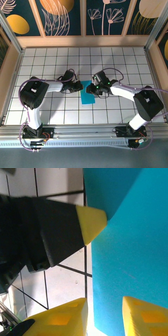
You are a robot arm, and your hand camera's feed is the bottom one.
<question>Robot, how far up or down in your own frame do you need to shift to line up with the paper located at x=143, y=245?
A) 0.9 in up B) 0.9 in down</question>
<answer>A) 0.9 in up</answer>
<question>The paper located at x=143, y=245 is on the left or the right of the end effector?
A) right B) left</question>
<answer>A) right</answer>
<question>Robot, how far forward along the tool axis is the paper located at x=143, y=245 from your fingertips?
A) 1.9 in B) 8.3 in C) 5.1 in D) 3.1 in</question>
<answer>A) 1.9 in</answer>
